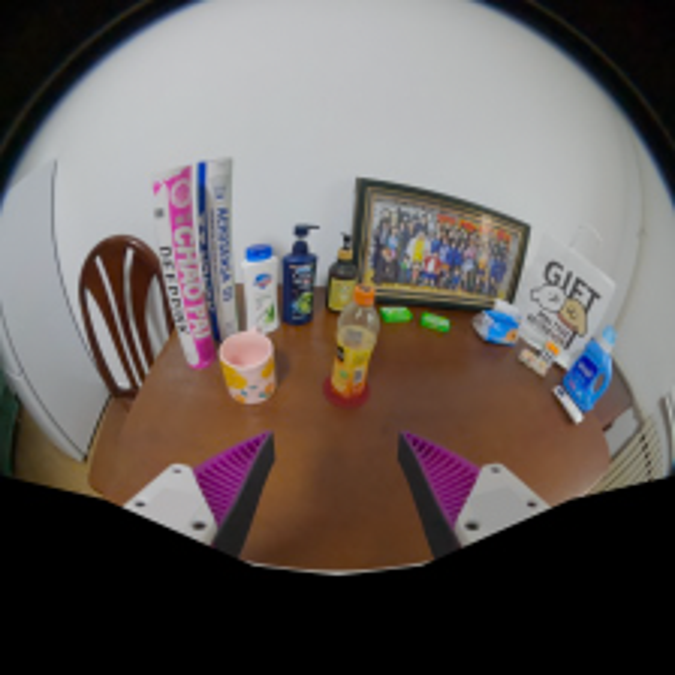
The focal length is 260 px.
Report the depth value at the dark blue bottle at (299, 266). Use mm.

approx. 557 mm

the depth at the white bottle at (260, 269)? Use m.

approx. 0.510 m

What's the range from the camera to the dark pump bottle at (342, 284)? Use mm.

approx. 649 mm

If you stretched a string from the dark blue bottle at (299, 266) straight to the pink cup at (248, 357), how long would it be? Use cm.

approx. 22.3 cm

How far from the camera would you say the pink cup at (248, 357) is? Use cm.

approx. 48.5 cm

